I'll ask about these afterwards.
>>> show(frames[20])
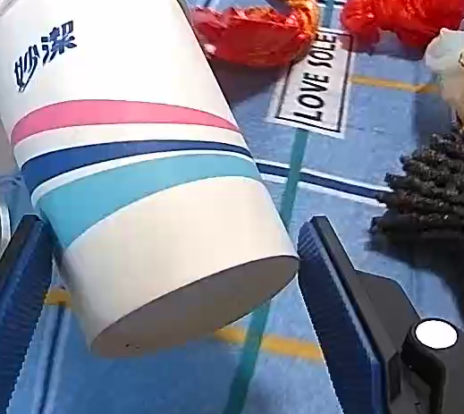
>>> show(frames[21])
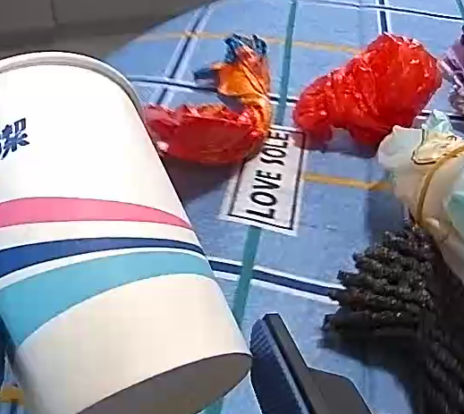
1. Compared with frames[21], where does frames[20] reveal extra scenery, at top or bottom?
bottom
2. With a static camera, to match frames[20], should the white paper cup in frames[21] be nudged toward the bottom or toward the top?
toward the top
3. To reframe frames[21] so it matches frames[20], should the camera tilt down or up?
down
